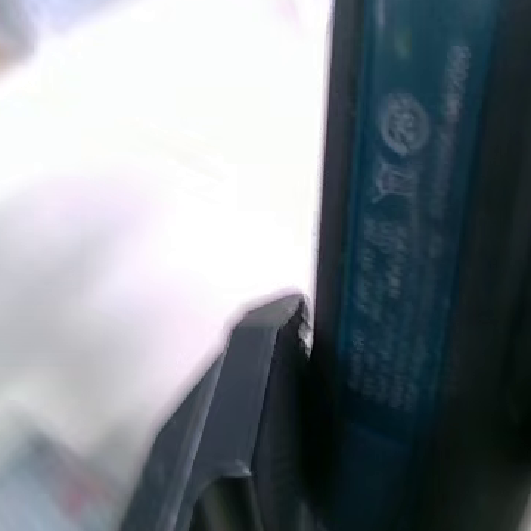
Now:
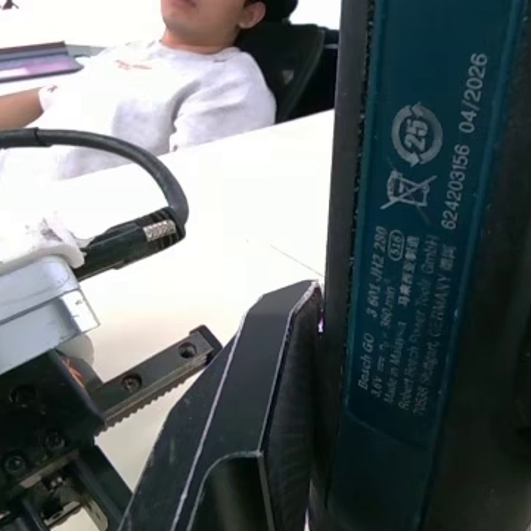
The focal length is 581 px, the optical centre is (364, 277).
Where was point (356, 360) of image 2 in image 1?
on the gripper
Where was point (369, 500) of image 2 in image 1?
on the gripper
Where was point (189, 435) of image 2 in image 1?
on the gripper
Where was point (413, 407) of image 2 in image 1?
on the gripper
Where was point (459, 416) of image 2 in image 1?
on the gripper
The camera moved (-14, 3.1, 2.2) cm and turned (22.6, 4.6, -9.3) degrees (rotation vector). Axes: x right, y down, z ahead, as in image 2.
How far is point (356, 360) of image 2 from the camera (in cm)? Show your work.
Match in image 1: it moves with the camera, so can't triangulate
Estimated depth ≈ 7.1 cm
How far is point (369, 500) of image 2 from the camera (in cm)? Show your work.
Match in image 1: it moves with the camera, so can't triangulate
Estimated depth ≈ 7.9 cm
